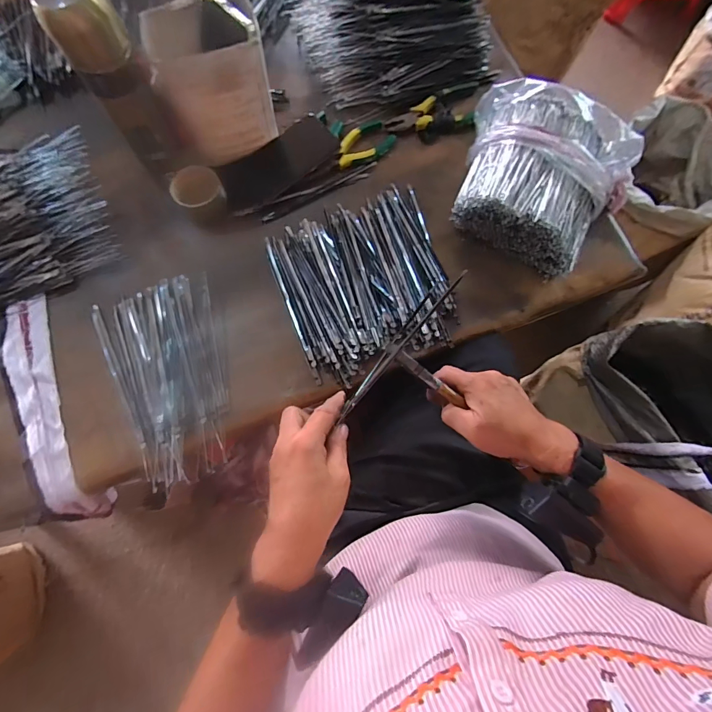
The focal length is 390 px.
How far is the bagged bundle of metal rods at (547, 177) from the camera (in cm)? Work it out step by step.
Endpoints: (581, 92), (497, 249)
Actual size ≈ 23.5 cm
Apparent size = √((581 − 497)² + (249 − 92)²) = 178 px
Depth = focal length × actual size ÷ apparent size = 390 × 23.5 ÷ 178 = 51.5 cm
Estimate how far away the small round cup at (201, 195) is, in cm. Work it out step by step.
Endpoints: (201, 165), (201, 225)
Actual size ≈ 8.3 cm
Apparent size = 225 − 165 = 60 px
Depth = focal length × actual size ÷ apparent size = 390 × 8.3 ÷ 60 = 54.0 cm
